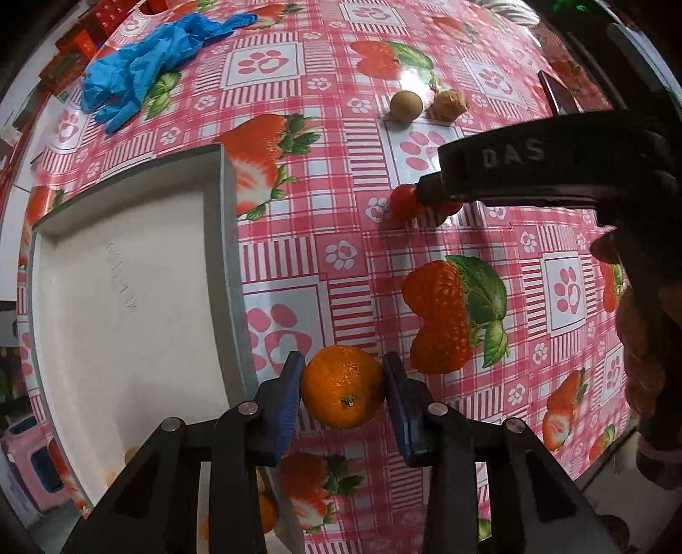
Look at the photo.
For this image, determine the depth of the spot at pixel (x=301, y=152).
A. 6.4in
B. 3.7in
A
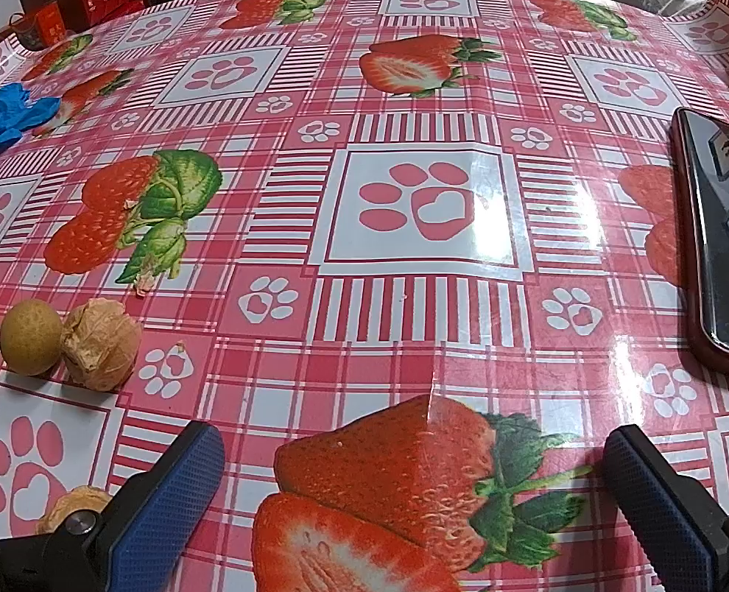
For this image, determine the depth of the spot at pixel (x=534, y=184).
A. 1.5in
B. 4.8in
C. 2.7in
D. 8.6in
D
